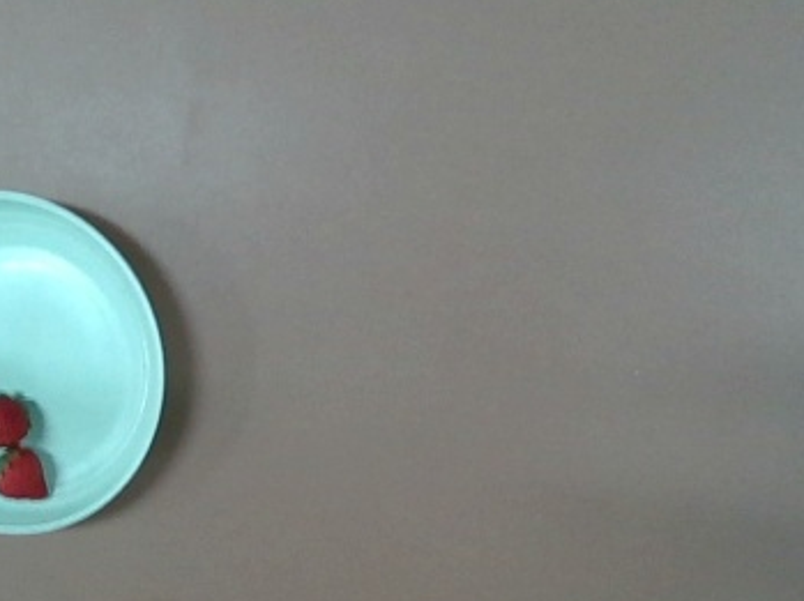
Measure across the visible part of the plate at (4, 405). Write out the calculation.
Actual size ~ 19.9 cm
Opposite edges: (4, 192), (4, 533)
Apparent size = 533 - 192 = 341 px
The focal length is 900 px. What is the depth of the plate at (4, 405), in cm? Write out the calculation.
Depth = focal length * actual size / apparent size = 900 * 19.9 / 341 = 52.5 cm
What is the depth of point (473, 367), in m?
0.494
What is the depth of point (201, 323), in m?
0.515
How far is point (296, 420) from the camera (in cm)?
51.5
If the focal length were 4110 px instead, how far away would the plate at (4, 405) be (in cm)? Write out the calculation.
Depth = focal length * actual size / apparent size = 4110 * 19.9 / 341 = 239.9 cm
